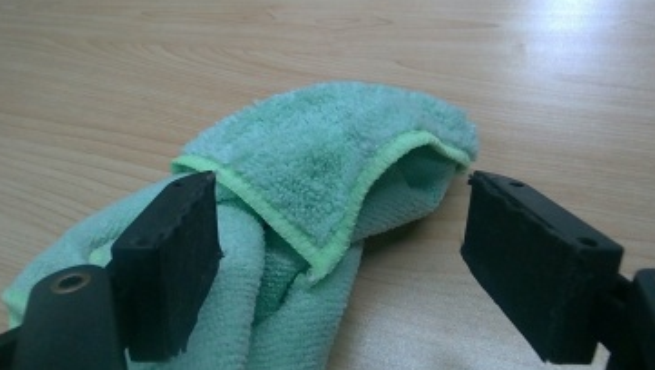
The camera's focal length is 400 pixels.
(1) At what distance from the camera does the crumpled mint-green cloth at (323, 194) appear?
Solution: It's roughly 0.131 metres from the lens.
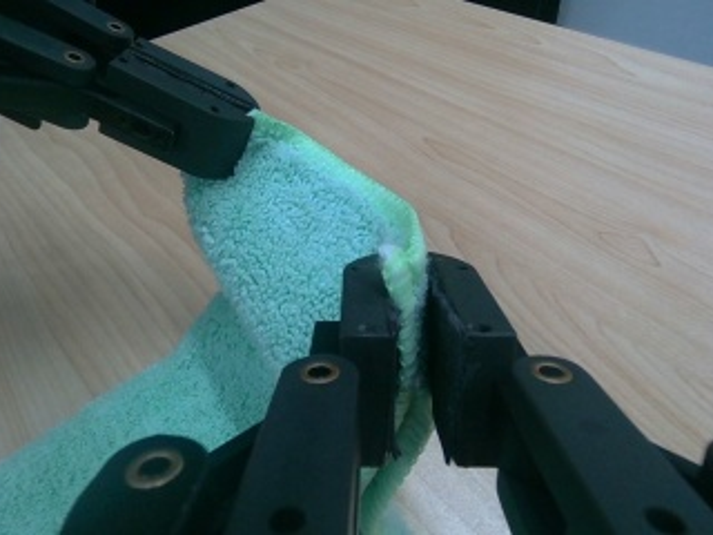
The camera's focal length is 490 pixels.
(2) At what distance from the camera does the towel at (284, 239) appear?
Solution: It's roughly 0.117 metres from the lens.
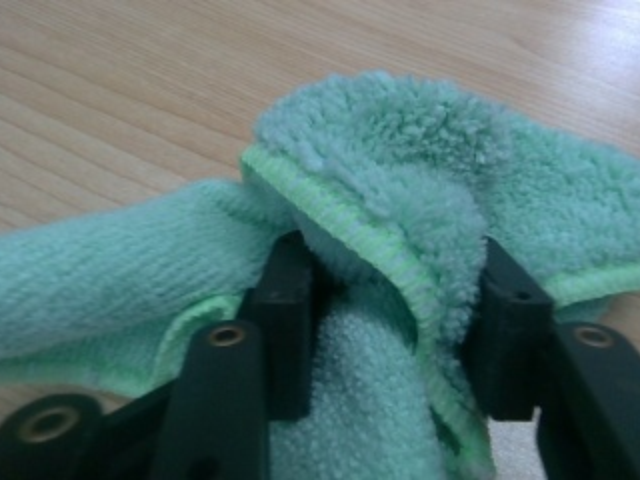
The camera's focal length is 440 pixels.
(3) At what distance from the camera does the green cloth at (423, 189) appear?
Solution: It's roughly 0.085 metres from the lens.
